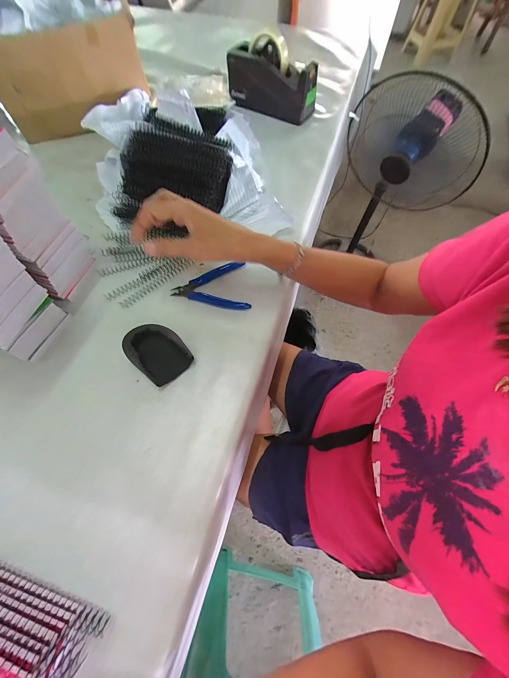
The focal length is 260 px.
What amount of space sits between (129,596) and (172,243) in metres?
0.365

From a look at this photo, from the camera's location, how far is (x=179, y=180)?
1.368 feet

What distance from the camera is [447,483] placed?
8.32 inches

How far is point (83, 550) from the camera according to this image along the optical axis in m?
0.266

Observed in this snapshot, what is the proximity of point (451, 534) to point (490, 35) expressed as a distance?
2809mm

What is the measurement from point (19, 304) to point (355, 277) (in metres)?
0.431

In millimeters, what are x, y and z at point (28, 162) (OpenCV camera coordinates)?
(-239, -186, 274)

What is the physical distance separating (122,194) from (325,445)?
1.701 feet

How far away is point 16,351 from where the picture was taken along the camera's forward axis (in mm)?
338

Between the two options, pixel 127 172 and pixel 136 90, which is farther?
pixel 136 90

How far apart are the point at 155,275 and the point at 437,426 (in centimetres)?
40.5

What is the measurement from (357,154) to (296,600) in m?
1.473

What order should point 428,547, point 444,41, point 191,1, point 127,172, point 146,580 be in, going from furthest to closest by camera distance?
point 444,41
point 191,1
point 127,172
point 146,580
point 428,547

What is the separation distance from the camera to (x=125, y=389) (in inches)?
13.27

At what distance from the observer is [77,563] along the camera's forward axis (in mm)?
262

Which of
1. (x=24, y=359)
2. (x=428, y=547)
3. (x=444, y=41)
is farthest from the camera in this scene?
(x=444, y=41)

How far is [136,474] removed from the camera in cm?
29.4

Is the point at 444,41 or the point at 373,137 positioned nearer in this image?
the point at 373,137

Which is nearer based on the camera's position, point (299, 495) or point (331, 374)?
point (299, 495)

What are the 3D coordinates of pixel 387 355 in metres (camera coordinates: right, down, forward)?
(0.611, 0.076, 1.193)

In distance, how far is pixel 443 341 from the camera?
0.816ft

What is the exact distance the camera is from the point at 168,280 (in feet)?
1.344

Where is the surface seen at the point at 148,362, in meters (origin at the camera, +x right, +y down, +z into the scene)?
(-0.135, 0.030, 0.330)
